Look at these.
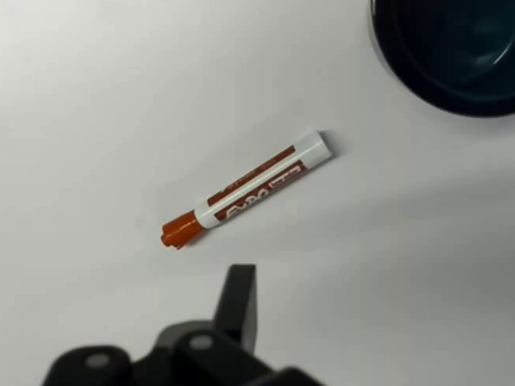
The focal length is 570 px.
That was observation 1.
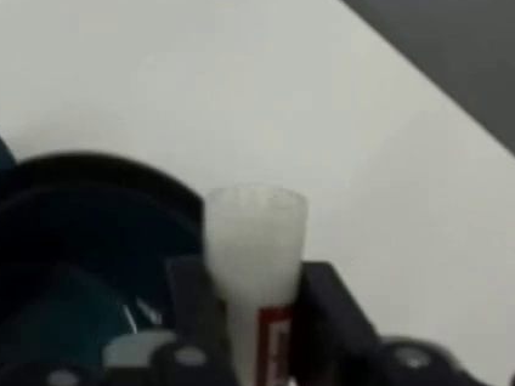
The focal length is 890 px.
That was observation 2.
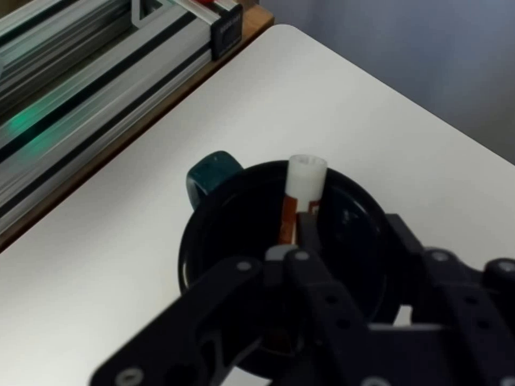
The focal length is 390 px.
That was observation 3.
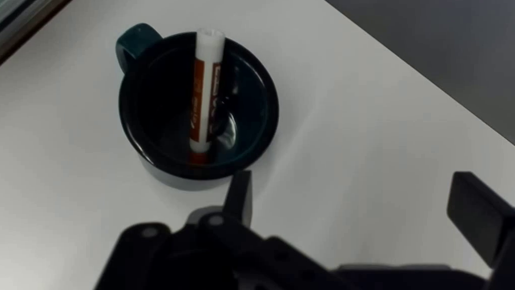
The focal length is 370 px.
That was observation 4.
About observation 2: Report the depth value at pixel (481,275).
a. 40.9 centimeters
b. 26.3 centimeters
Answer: a
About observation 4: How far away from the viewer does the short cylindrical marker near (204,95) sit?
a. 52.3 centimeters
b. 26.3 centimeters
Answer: b
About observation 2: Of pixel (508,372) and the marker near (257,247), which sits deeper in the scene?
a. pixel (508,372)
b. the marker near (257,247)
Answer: a
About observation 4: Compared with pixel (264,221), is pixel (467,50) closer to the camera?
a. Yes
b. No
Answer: b
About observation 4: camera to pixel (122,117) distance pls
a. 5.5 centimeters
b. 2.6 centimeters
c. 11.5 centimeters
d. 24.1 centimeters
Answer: d
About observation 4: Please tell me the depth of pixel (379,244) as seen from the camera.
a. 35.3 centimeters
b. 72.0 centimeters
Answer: a
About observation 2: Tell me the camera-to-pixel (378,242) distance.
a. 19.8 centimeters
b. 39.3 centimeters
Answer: b
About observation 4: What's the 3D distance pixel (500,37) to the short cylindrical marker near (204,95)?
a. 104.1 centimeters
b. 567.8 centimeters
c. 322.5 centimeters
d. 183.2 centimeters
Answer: a
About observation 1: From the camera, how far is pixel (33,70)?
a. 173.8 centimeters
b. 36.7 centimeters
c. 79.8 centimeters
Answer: b
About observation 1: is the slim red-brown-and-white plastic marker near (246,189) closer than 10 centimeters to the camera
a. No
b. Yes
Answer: a
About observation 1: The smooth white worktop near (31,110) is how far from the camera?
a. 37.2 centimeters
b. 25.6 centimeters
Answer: a
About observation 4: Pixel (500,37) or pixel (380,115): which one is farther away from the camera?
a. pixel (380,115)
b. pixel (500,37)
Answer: b
